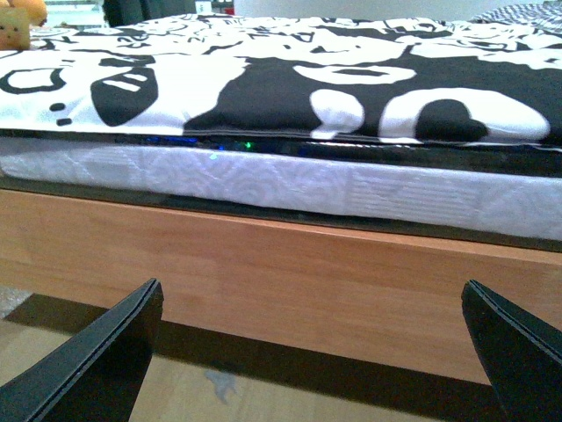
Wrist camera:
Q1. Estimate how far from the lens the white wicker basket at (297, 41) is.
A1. I don't see the white wicker basket anywhere in the frame.

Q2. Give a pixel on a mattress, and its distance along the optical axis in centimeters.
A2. (264, 180), 30.5 centimetres

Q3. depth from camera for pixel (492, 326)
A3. The camera is 8.5 centimetres from pixel (492, 326).

